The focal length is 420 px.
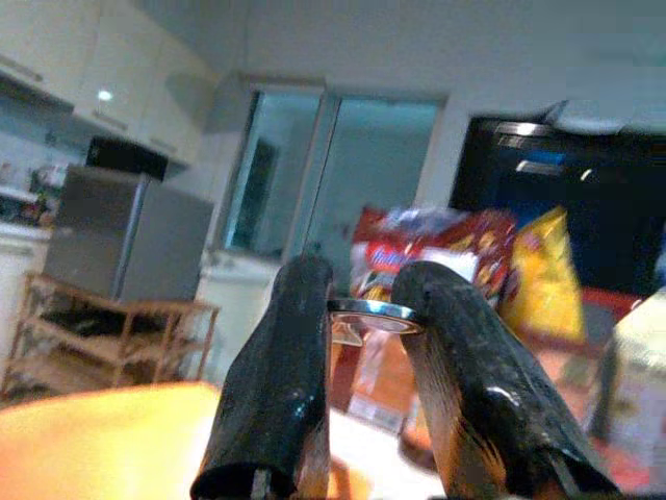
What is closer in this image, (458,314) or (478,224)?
(458,314)

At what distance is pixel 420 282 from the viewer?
8.8cm

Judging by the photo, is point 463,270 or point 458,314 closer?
point 458,314

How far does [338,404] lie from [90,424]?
1.050ft

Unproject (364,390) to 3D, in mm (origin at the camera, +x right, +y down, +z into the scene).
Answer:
(39, 178, 509)

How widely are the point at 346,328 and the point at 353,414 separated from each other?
45.1 centimetres

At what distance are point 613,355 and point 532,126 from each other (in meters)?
0.366

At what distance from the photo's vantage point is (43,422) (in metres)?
0.238

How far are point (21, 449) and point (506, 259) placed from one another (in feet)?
1.493

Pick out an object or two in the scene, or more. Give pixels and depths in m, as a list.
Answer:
- thin shiny spoon (377, 314): 0.082 m

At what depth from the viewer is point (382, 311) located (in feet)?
0.268

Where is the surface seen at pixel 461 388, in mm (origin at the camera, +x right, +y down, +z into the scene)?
(19, 21, 62)

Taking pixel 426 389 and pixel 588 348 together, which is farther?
pixel 588 348

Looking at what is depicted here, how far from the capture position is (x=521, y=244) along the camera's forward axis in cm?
49.3

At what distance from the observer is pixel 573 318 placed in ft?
1.476

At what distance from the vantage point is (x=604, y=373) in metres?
0.426

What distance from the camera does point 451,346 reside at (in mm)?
68

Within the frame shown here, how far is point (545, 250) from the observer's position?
0.468m
